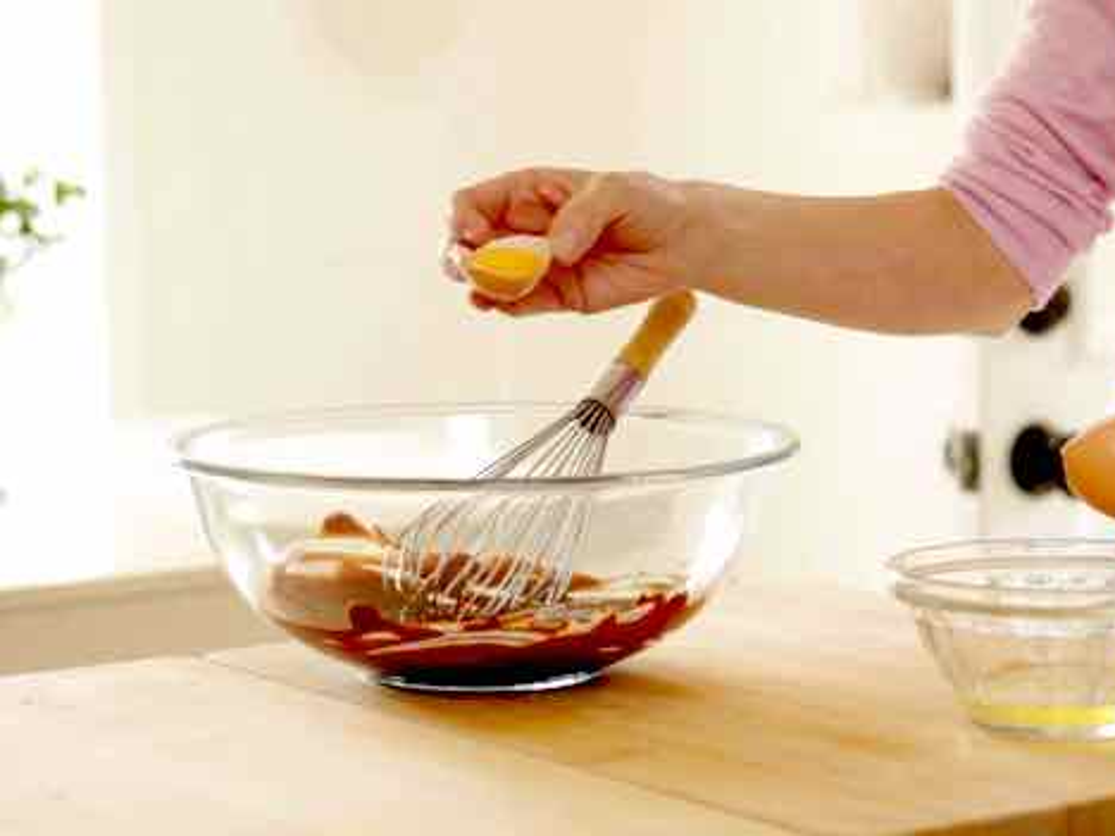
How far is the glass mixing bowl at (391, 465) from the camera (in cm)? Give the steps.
Endpoints: (175, 450), (797, 450)
True size ≈ 27.5 cm
Apparent size = 797 − 175 = 622 px
Focal length ≈ 3750 px
Distance = focal length × true size ÷ apparent size = 3750 × 27.5 ÷ 622 = 165.8 cm
